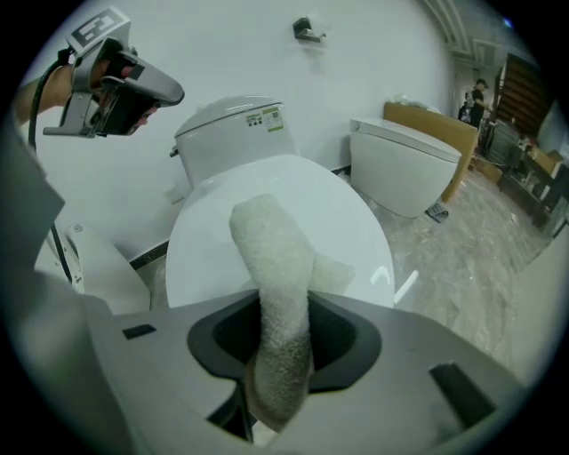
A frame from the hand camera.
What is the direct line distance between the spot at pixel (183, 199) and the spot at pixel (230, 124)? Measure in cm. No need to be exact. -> Somewhere around 56 cm.
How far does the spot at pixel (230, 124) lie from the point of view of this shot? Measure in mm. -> Looks like 346 mm.
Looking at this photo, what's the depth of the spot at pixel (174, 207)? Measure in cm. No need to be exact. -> 66 cm.
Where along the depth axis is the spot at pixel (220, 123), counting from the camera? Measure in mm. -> Roughly 334 mm from the viewpoint.
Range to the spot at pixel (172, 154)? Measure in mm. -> 314 mm, roughly.
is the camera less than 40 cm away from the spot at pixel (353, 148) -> no
